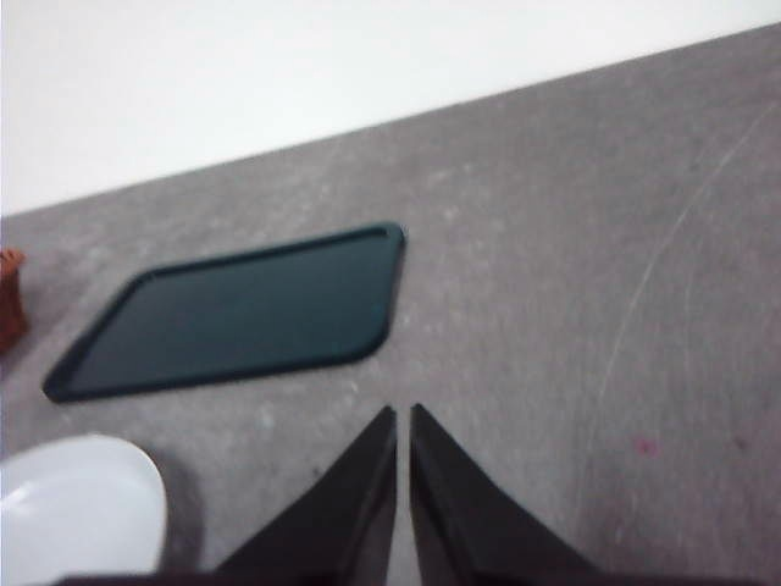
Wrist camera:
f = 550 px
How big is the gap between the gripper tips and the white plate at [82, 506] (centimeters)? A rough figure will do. about 26 centimeters
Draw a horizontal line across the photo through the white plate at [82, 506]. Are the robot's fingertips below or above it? above
